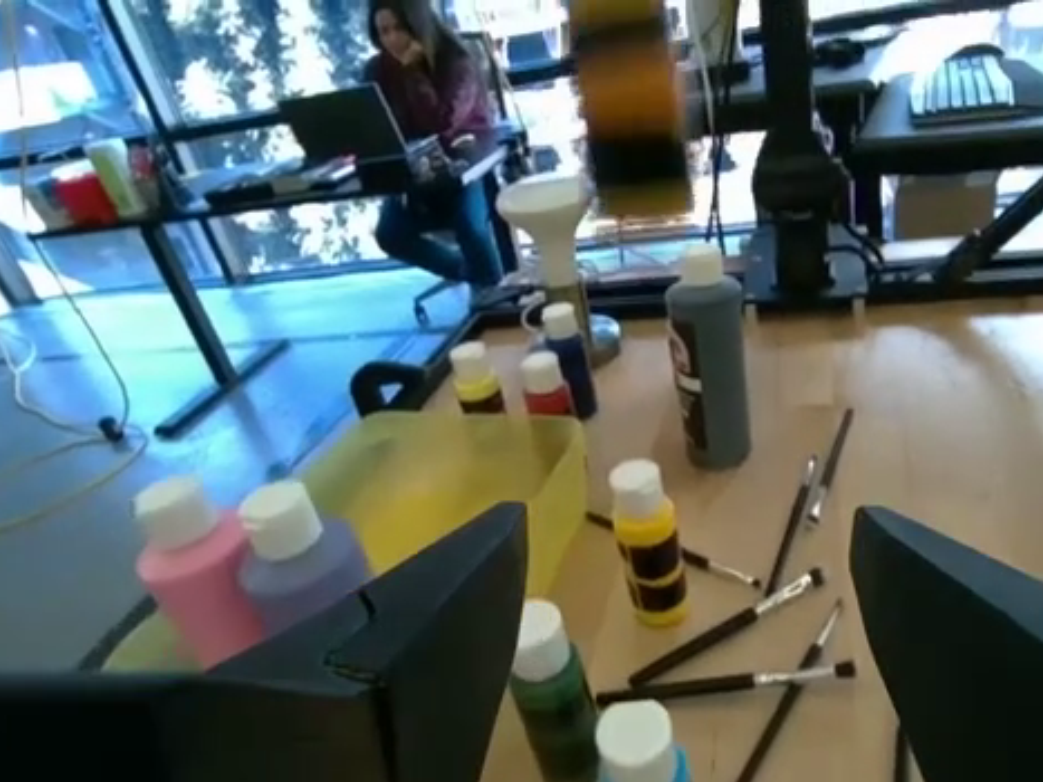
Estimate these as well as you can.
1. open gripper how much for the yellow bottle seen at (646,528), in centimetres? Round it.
3 centimetres.
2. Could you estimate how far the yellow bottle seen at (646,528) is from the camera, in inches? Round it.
15 inches.
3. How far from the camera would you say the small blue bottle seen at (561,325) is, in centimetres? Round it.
59 centimetres.
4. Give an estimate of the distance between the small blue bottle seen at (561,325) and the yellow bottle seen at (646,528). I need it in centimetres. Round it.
26 centimetres.
